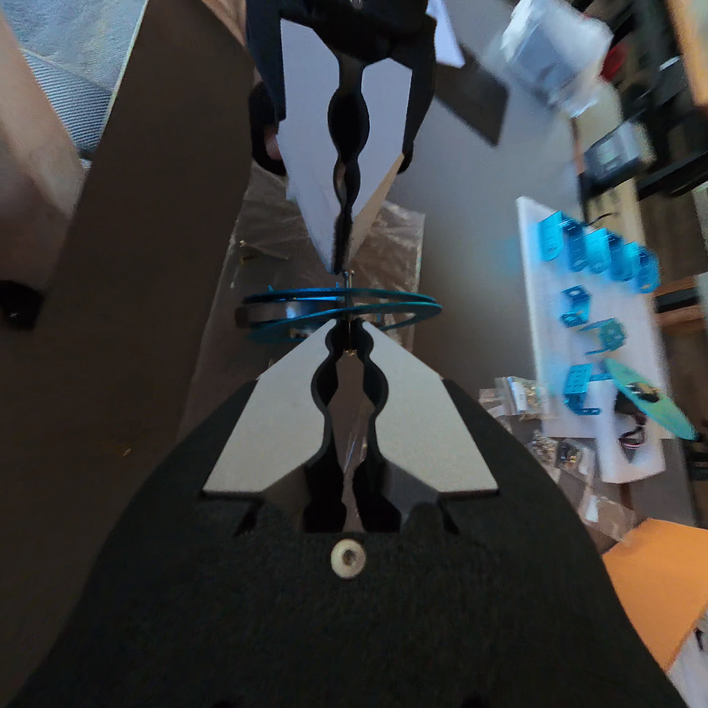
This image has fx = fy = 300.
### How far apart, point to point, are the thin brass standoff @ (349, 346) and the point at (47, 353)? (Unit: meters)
0.182 meters.

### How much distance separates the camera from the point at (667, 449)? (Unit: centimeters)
43.5 centimeters.

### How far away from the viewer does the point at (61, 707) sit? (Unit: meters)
0.036 meters.

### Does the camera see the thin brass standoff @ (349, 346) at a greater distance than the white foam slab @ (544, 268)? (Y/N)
N.

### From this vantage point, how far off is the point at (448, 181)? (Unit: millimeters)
355 millimeters.

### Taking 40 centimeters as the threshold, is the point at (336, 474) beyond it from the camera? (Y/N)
N.

